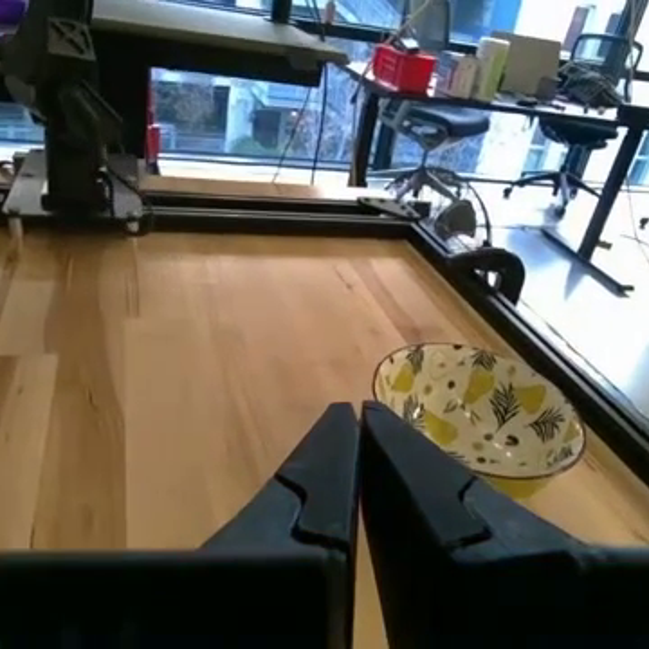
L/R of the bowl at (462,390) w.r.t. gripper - Right
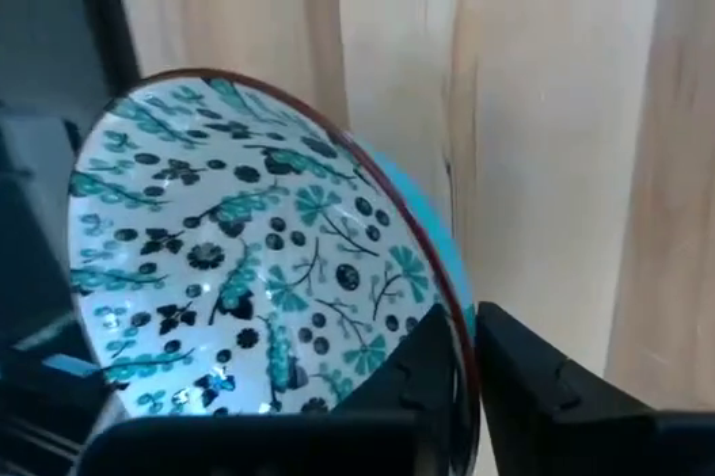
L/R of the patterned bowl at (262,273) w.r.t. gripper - Left
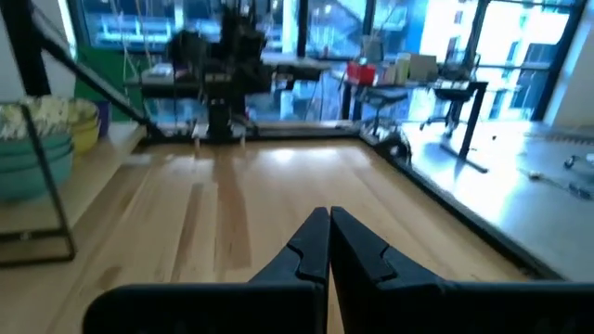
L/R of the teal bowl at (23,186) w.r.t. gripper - Left
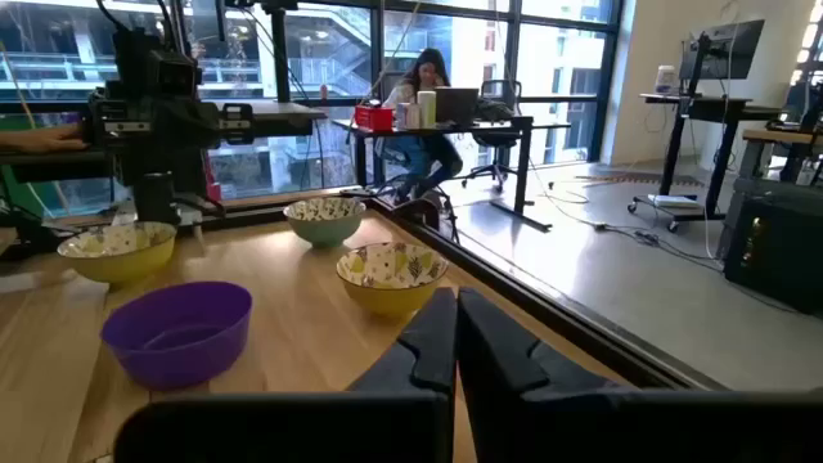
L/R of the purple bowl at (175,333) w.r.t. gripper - Left
